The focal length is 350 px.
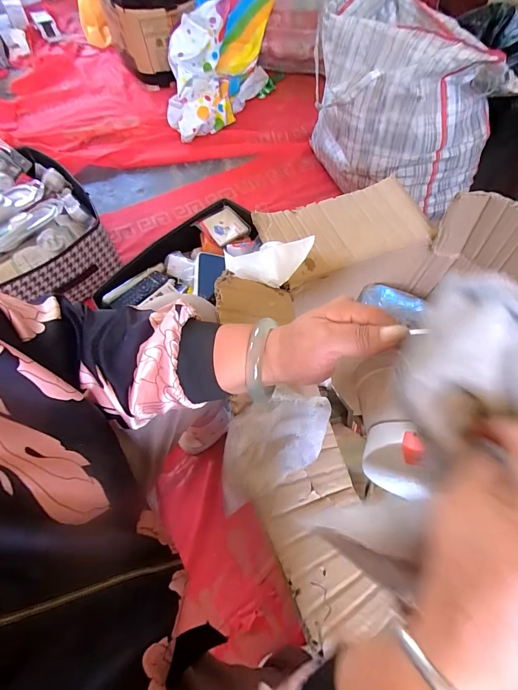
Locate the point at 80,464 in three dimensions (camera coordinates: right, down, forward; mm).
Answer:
(-131, 88, 270)

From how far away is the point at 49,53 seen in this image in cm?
163.1

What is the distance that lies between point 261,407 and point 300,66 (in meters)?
1.566

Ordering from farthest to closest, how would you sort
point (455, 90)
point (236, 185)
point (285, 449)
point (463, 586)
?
point (236, 185) > point (455, 90) > point (285, 449) > point (463, 586)

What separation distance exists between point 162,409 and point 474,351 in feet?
0.837

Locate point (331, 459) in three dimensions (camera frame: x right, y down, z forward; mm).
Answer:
(88, 136, 427)

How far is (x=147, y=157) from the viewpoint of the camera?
125.4 centimetres

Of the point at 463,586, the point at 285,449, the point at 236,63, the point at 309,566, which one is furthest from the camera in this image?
the point at 236,63

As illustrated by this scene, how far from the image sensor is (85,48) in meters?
1.672

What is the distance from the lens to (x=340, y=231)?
61.6 centimetres

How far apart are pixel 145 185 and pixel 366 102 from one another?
766mm

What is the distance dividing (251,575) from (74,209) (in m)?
0.958

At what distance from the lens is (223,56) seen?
52.83 inches

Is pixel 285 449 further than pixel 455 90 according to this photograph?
No

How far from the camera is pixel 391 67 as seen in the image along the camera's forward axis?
70.5 centimetres

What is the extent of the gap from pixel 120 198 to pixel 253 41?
31.07 inches

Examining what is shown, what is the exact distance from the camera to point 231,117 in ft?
4.199

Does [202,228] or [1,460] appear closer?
[1,460]

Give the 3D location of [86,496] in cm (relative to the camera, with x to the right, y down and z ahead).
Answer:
(-12.3, 10.8, 26.2)

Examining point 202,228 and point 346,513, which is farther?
point 202,228

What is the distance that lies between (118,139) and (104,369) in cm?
132.2

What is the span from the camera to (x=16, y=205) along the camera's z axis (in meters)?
0.897

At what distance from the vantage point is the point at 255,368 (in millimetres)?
309
